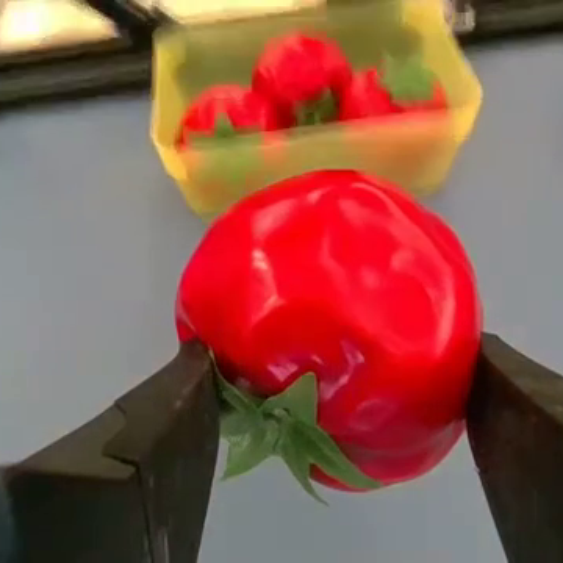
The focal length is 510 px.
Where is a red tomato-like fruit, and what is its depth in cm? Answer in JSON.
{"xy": [230, 111], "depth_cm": 31.5}
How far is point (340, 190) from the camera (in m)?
0.099
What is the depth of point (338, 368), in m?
0.088
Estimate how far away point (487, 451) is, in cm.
8.2
